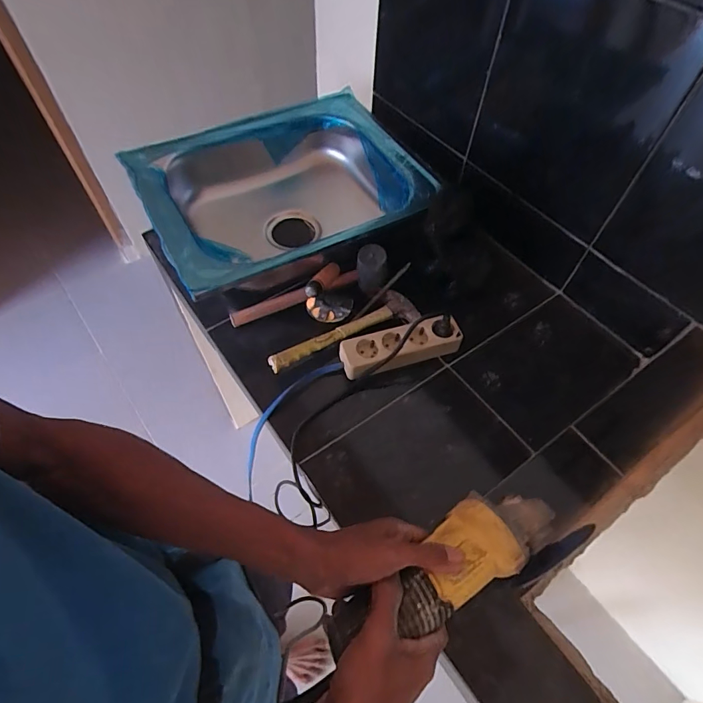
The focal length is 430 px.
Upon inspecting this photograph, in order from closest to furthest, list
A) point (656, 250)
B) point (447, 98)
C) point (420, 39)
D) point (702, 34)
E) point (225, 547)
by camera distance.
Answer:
point (225, 547) < point (656, 250) < point (702, 34) < point (420, 39) < point (447, 98)

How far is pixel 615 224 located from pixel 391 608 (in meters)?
0.674

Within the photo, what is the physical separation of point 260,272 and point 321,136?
48.2cm

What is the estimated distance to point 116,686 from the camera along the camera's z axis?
254 millimetres

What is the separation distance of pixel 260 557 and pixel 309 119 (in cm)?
92.5

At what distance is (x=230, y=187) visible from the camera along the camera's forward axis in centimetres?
95.1

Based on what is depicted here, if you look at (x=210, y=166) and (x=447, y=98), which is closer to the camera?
(x=210, y=166)

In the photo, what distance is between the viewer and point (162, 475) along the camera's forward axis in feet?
1.183

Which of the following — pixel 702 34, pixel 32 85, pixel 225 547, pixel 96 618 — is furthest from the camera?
pixel 32 85

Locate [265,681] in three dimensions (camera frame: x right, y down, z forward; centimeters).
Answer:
(-9.3, 35.9, 43.5)

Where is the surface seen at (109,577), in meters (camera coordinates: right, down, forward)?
(-0.168, 0.158, 0.283)

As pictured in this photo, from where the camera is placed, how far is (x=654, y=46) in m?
0.809

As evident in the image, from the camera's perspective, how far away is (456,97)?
1106 mm

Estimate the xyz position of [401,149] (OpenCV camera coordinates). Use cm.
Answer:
(9.8, -39.6, 87.8)

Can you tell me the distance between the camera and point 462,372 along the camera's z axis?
729 millimetres

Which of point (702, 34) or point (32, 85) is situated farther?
point (32, 85)

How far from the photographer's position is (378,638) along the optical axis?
31.7cm

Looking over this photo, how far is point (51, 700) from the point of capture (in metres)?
0.204

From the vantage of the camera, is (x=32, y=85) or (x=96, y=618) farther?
(x=32, y=85)

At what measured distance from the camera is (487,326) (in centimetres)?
83.3

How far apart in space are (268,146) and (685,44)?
0.800 metres

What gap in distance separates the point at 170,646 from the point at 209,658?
0.208ft

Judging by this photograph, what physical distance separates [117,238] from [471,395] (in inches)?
81.25
